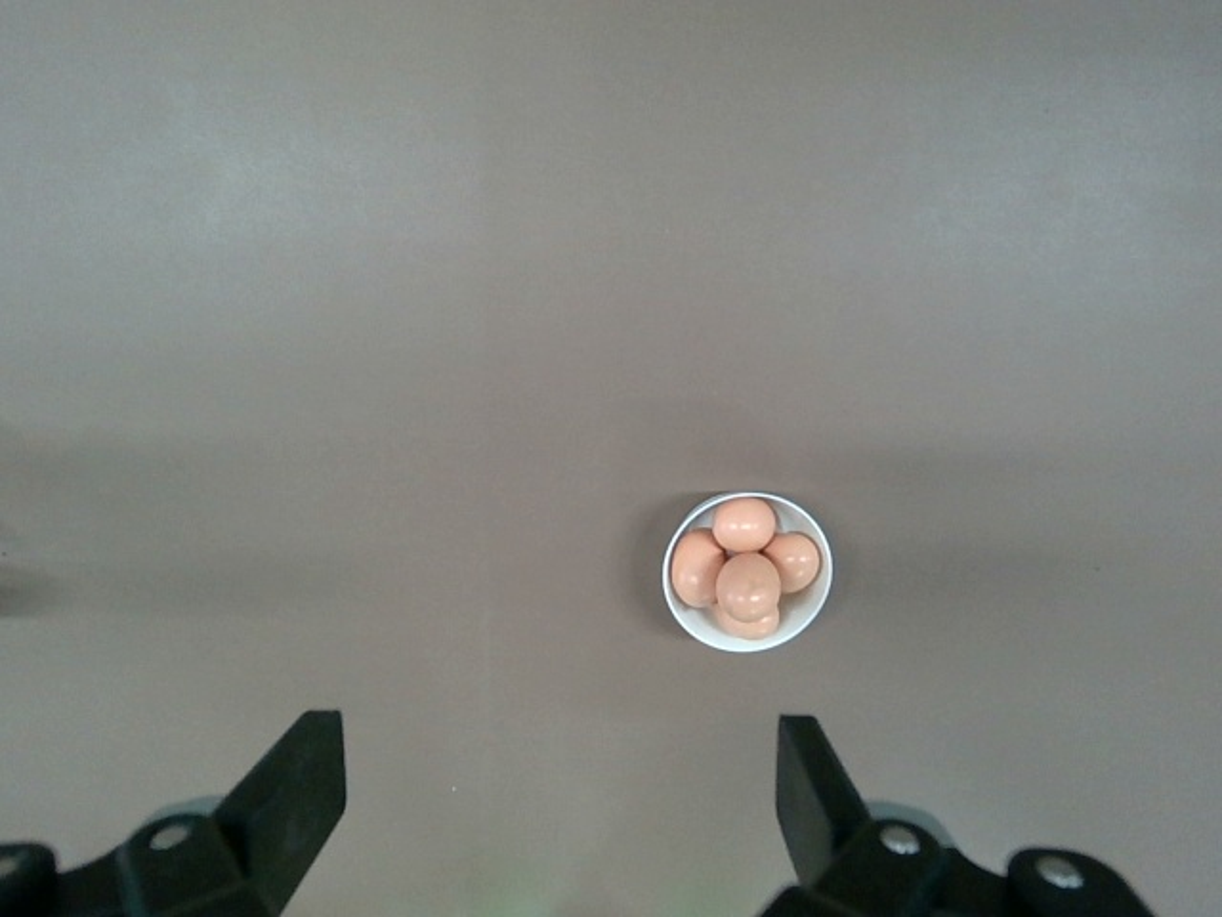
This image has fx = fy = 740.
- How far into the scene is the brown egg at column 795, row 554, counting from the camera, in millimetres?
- approx. 510 millimetres
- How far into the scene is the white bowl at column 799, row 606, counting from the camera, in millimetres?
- approx. 529 millimetres
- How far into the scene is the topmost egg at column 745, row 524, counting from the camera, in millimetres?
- approx. 506 millimetres
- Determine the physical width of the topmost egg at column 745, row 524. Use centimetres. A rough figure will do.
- approx. 4 centimetres
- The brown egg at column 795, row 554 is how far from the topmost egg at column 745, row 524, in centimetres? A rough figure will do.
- approx. 4 centimetres
